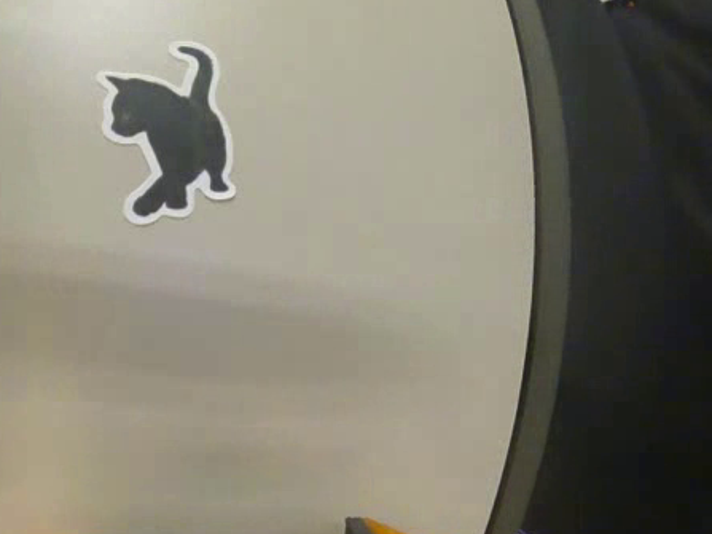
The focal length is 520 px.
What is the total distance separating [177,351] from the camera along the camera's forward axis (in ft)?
0.440

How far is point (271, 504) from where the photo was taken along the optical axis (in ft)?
0.484

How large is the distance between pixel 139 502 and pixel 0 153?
0.126 m

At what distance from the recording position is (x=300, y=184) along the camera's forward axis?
5.87 inches

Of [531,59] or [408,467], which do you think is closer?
[408,467]

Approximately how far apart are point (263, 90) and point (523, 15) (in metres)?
0.138

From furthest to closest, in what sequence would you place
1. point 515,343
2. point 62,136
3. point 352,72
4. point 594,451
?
point 594,451 → point 515,343 → point 352,72 → point 62,136

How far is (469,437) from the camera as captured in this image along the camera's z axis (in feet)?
0.592

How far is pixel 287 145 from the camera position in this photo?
0.484ft

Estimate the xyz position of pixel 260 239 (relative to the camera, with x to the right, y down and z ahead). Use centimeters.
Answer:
(-2.7, -0.9, 14.4)

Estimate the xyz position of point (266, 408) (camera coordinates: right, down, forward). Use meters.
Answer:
(-0.026, 0.048, 0.146)

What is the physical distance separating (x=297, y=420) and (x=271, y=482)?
0.025 metres

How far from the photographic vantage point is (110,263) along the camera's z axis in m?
0.126

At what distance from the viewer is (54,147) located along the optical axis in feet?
0.388

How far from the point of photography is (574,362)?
798mm

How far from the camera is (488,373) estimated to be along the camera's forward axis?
0.182 meters

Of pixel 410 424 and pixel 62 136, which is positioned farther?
pixel 410 424

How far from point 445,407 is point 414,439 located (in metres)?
0.017

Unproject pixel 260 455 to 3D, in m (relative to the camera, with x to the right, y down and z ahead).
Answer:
(-0.027, 0.066, 0.145)

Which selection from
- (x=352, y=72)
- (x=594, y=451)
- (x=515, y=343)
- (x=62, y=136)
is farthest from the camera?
(x=594, y=451)

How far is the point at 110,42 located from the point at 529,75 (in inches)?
6.32

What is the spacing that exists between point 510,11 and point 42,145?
0.647 feet
